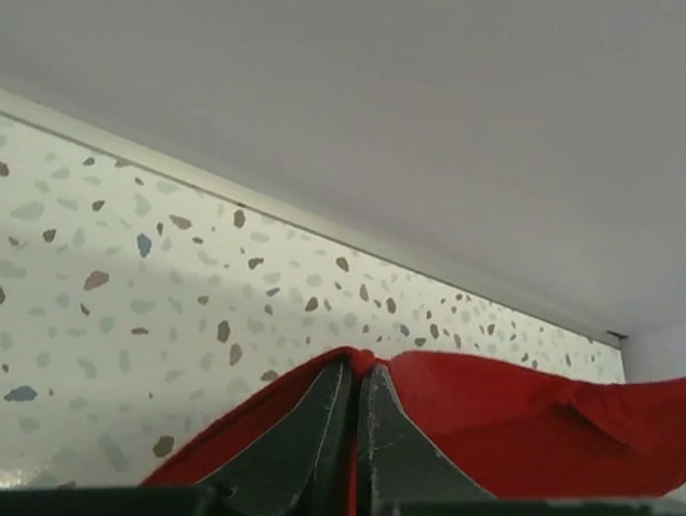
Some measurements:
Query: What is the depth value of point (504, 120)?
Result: 509 millimetres
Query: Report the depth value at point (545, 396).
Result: 215 millimetres
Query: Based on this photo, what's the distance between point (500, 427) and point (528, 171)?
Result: 419 millimetres
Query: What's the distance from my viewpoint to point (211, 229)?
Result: 565 millimetres
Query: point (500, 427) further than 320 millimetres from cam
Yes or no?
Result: no
